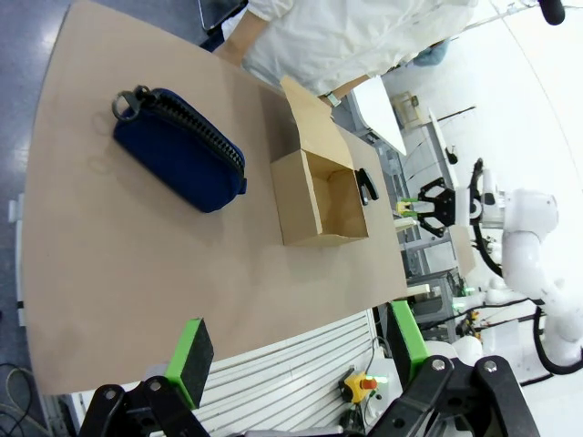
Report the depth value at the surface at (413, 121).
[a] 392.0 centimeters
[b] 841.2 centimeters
a

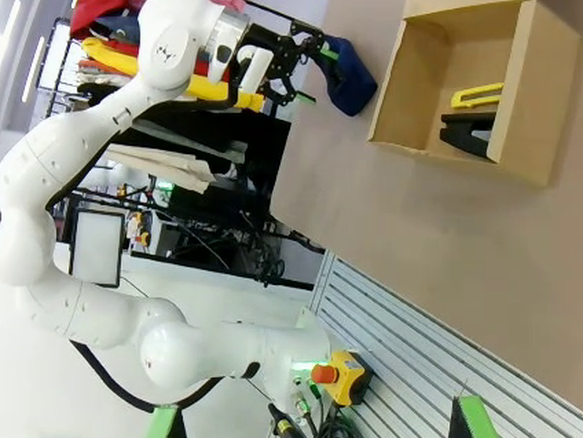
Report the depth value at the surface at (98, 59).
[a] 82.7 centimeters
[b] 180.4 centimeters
b

